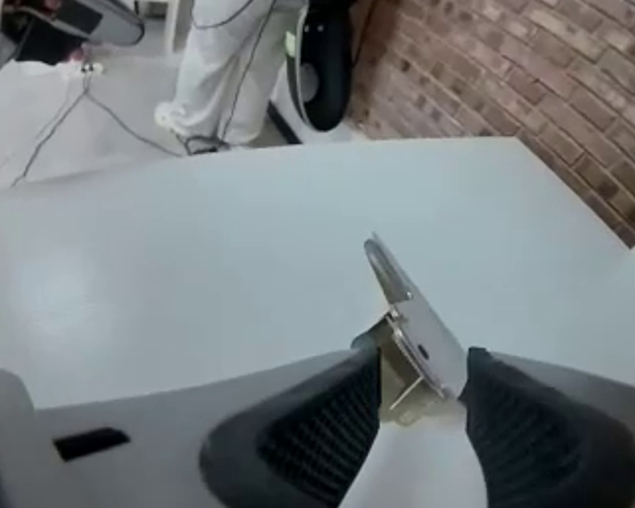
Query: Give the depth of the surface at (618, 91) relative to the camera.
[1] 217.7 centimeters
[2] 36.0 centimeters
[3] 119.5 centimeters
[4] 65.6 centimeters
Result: 2
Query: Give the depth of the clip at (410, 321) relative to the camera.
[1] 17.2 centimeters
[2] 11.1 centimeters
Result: 1
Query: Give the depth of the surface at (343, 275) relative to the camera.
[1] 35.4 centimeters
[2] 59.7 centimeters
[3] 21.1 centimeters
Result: 3
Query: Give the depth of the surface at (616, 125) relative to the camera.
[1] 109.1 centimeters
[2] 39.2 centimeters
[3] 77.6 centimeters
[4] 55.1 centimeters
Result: 2
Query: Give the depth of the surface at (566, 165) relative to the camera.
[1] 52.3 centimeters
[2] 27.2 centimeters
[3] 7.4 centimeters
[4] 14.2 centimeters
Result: 1
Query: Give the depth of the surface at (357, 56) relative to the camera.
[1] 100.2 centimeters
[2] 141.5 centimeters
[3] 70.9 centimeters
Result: 1
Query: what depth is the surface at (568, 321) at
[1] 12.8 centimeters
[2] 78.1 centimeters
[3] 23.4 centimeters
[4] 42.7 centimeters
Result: 3
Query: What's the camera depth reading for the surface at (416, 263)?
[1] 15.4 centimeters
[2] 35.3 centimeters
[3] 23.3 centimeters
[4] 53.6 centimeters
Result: 3
